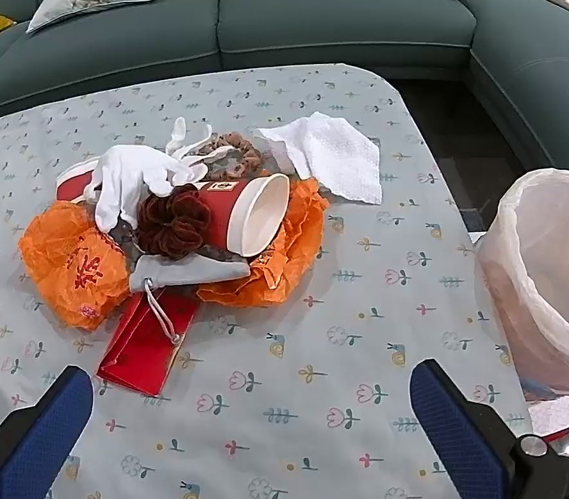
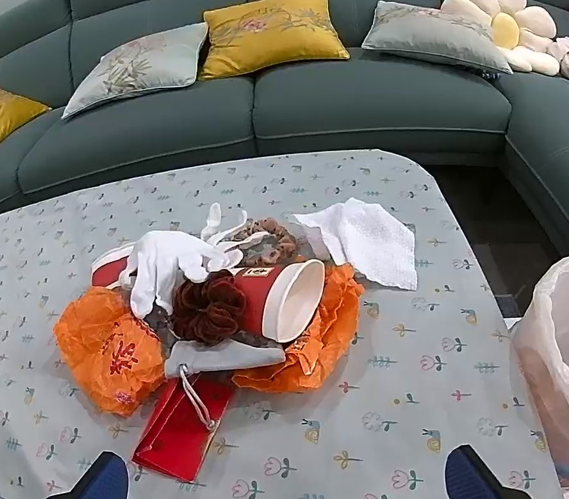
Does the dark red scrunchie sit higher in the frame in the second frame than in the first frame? no
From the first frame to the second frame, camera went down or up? up
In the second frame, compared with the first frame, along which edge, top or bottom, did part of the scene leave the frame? bottom
